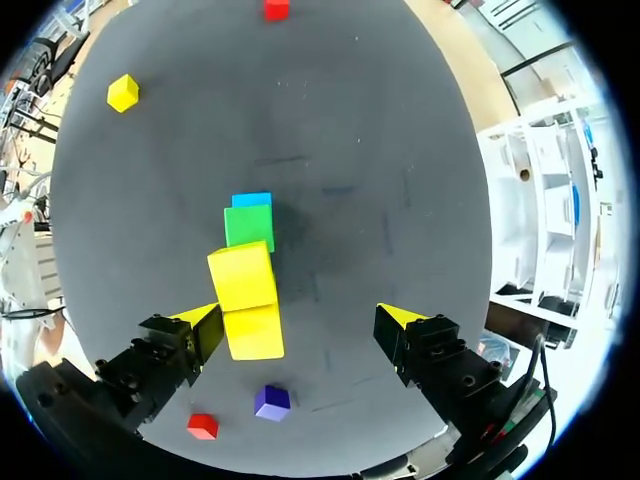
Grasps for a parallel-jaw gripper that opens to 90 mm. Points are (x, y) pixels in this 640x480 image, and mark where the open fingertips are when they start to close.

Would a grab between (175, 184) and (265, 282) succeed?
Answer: No

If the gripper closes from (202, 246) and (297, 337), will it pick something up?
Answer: Yes

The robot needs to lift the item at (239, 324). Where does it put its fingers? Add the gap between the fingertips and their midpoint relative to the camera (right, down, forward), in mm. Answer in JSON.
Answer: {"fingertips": [[202, 294], [309, 289]], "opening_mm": 72, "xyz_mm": [-34, 38, 129]}

